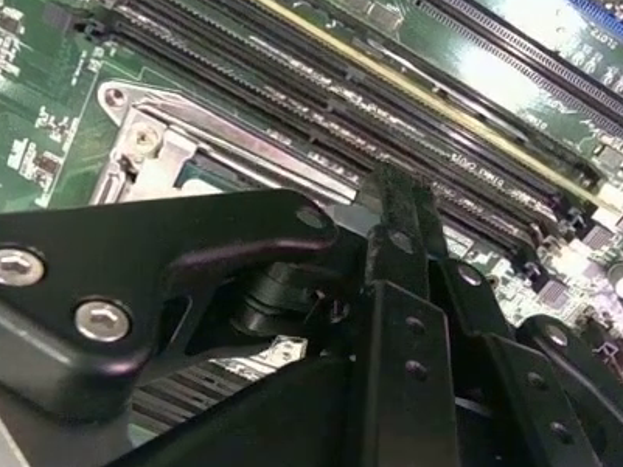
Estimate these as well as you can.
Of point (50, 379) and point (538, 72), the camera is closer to point (50, 379).
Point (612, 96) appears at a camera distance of 6 inches.
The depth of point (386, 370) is 3 inches.
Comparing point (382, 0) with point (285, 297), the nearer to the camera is point (285, 297).
